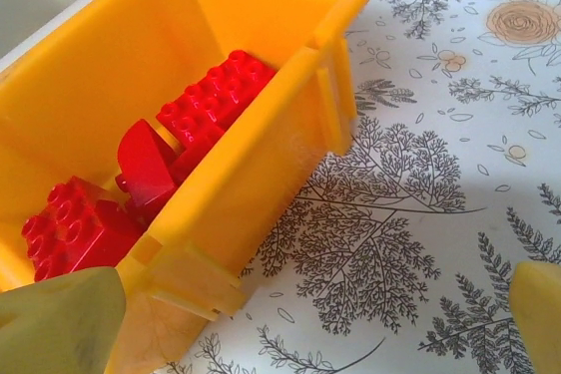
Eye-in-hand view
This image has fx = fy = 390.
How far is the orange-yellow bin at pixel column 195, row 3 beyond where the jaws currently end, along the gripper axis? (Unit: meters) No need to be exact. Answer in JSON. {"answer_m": 0.16}
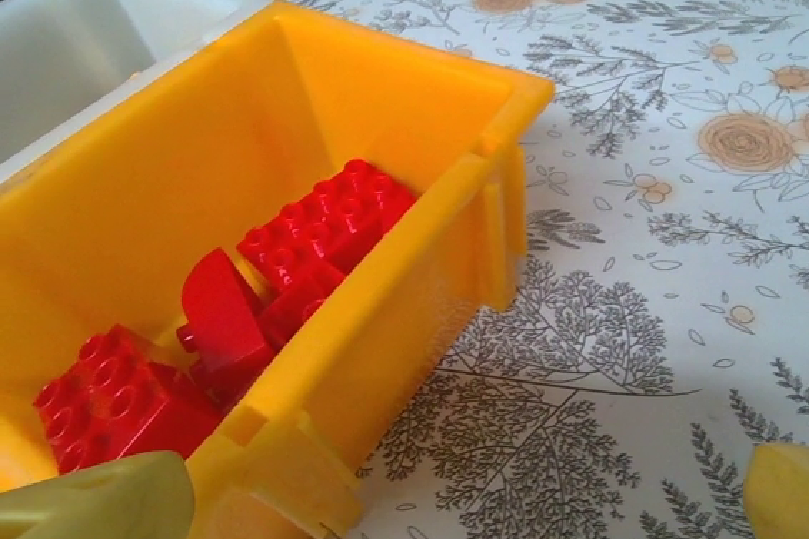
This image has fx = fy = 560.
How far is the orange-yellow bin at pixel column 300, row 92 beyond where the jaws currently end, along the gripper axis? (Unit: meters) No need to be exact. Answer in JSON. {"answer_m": 0.16}
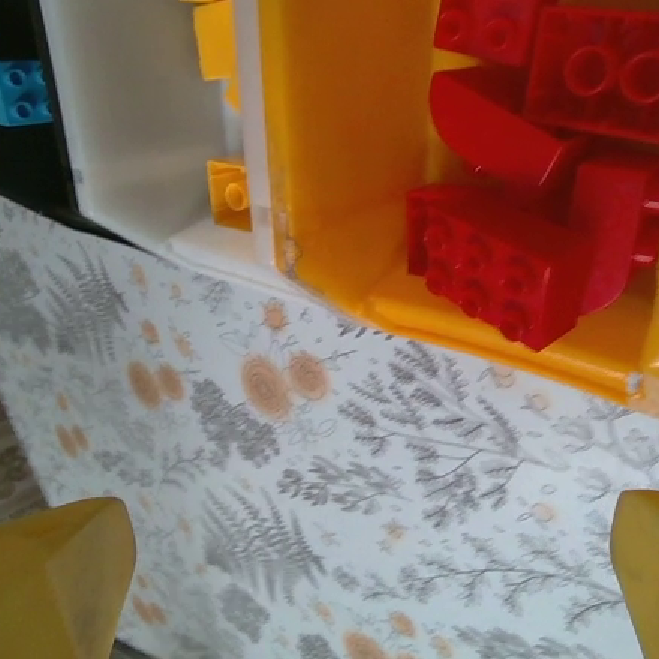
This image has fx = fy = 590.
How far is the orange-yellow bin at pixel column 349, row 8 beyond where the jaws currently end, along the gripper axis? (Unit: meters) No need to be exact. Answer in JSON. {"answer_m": 0.12}
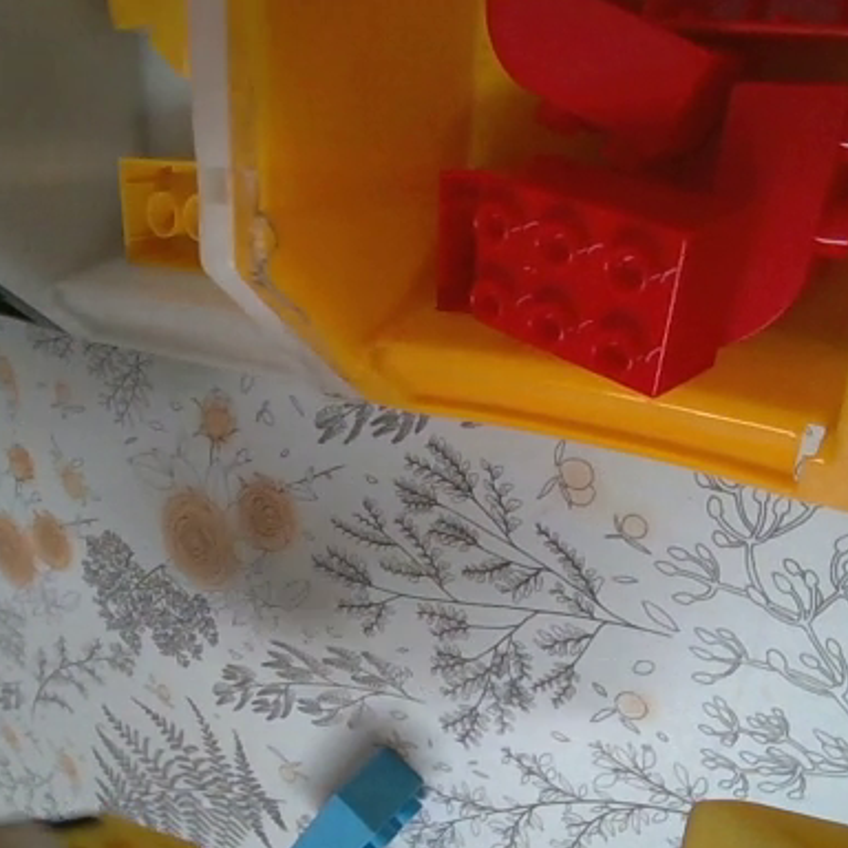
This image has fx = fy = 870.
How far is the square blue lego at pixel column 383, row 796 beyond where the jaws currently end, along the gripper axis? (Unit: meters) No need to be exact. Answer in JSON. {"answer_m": 0.16}
